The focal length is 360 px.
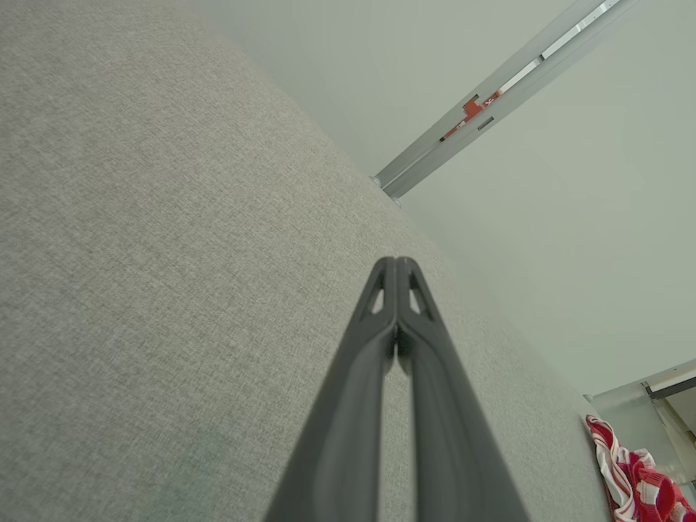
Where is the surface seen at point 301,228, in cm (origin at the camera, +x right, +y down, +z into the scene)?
(-3.4, -2.5, 26.9)

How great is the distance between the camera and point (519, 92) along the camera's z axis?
23.74 inches

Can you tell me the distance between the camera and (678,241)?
702mm

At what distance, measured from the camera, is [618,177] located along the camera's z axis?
65.1 cm

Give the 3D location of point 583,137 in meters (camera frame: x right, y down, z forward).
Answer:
(0.449, -0.237, 0.621)

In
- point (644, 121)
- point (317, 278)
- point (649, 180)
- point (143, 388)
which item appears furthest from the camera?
point (649, 180)

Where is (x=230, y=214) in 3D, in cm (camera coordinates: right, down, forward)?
(-7.4, -3.0, 23.1)

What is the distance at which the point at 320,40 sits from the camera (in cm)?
61.7

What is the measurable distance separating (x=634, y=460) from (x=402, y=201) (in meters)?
0.593

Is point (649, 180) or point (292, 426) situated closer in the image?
point (292, 426)

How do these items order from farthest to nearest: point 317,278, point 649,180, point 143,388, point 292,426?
point 649,180 → point 317,278 → point 292,426 → point 143,388

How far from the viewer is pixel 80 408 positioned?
0.140 m

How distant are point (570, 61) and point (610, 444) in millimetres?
609

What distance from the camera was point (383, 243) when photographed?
34.7 centimetres

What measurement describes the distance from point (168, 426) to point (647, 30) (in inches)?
31.52

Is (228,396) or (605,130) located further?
(605,130)

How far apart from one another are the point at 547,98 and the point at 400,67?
0.276m

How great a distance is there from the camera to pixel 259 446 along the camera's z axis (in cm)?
17.4

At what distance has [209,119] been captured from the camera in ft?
0.865

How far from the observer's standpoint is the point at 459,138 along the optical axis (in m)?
0.675

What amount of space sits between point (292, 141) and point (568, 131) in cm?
56.9

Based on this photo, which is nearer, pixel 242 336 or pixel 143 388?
pixel 143 388

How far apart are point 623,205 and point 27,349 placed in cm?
89.9
